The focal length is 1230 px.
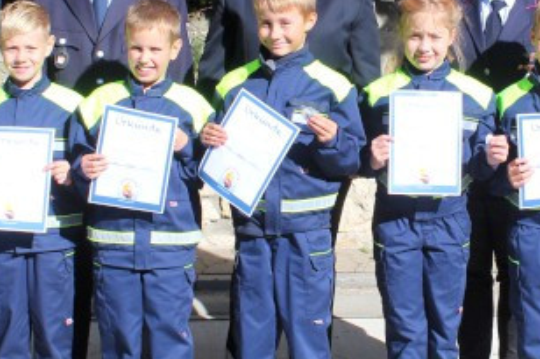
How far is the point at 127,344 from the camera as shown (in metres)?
4.12

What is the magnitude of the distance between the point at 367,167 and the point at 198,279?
6.73 ft

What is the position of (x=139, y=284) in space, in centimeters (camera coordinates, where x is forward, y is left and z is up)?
(412, 44, -35)

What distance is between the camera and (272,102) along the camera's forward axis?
4087 mm

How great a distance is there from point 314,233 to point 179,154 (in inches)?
20.6

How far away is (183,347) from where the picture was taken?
4.17 meters

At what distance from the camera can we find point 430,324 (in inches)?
169

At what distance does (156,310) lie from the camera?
162 inches

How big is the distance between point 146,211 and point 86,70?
2.13 feet

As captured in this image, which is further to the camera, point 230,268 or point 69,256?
point 230,268

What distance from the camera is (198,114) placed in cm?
416

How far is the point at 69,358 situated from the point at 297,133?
1128 mm

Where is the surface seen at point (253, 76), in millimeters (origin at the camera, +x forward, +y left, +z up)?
(4173, 57, 351)

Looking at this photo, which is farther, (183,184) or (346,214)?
(346,214)

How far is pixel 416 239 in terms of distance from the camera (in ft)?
13.8

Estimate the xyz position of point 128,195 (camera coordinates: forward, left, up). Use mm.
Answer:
(3986, 458, -51)

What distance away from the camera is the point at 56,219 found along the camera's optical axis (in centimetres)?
415

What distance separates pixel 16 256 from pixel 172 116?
0.72 metres

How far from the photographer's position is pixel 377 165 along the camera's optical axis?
4.09 m

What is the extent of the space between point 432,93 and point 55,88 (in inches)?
50.5

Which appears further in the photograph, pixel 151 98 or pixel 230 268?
pixel 230 268
